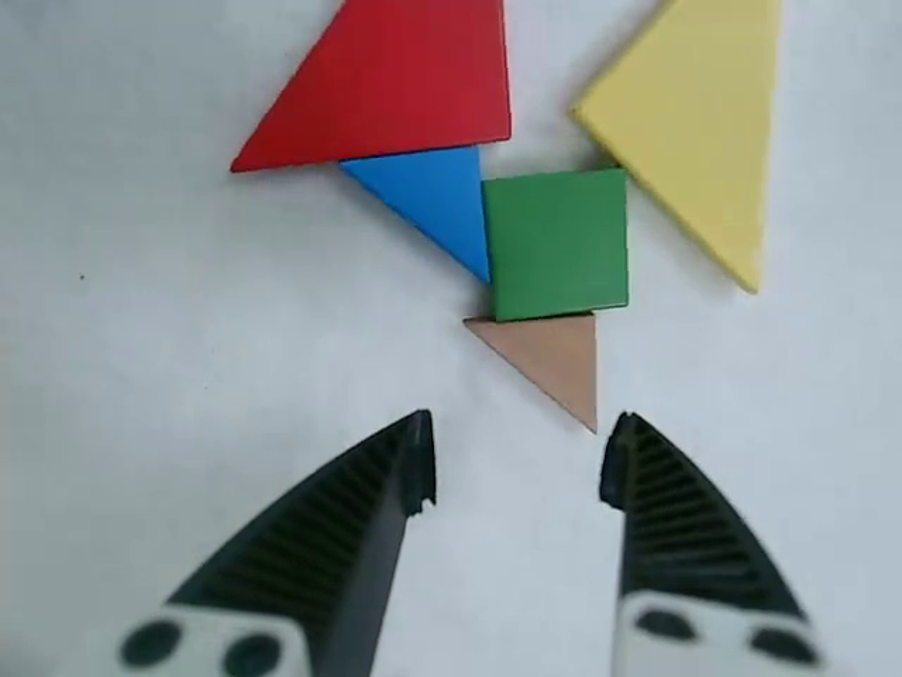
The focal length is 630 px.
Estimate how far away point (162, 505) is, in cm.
18.8
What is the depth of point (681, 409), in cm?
18.3
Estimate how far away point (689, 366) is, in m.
0.179
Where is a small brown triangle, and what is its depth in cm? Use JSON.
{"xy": [553, 351], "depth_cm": 16.3}
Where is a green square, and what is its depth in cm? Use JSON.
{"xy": [555, 226], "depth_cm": 15.3}
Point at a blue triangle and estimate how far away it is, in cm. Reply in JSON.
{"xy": [433, 186], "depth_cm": 15.0}
